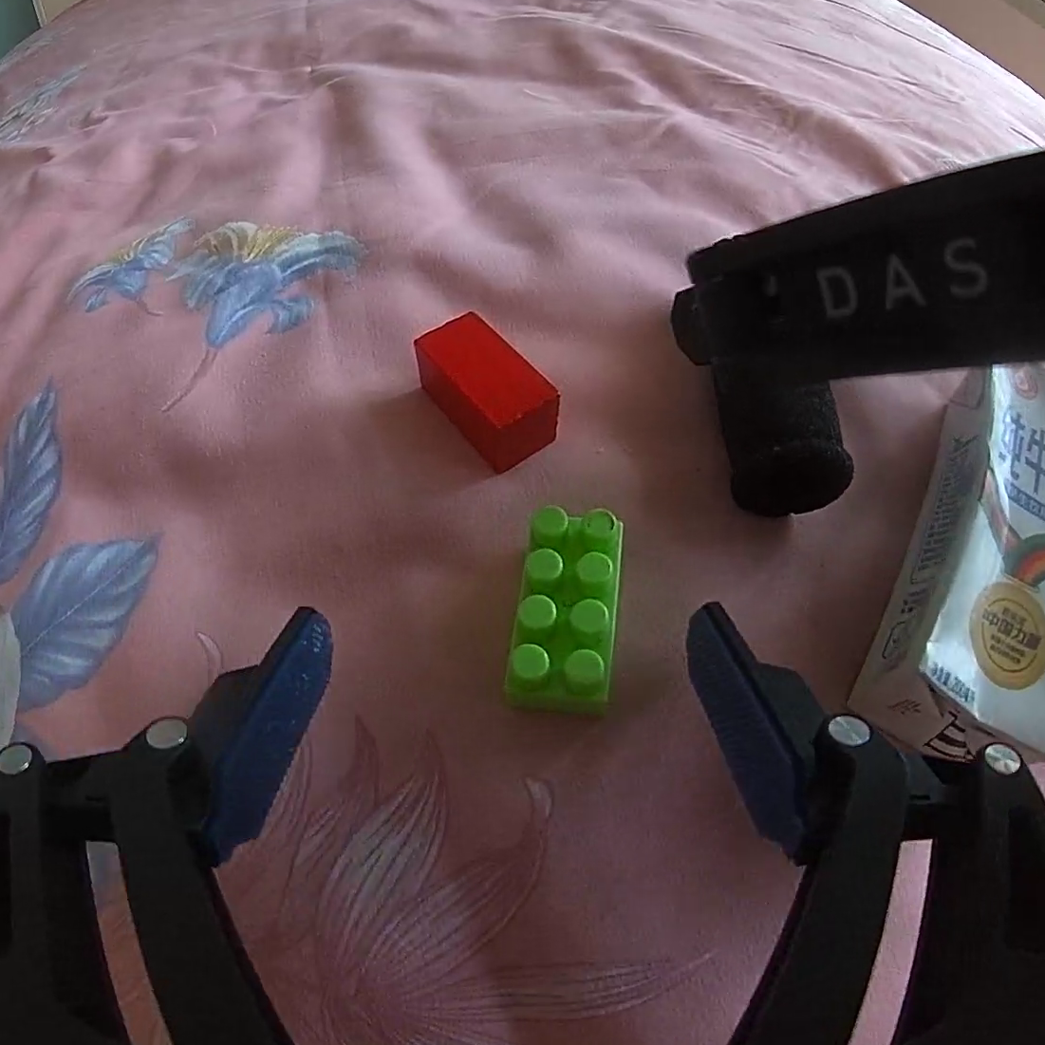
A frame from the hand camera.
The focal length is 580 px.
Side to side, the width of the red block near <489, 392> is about 1.0 in.
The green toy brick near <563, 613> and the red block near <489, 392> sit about 2.3 in from each other.
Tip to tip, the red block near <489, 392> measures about 1.8 in.
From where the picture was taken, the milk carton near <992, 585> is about 3.9 in away.
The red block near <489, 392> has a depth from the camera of 5.8 in.
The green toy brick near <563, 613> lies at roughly 4.7 in from the camera.
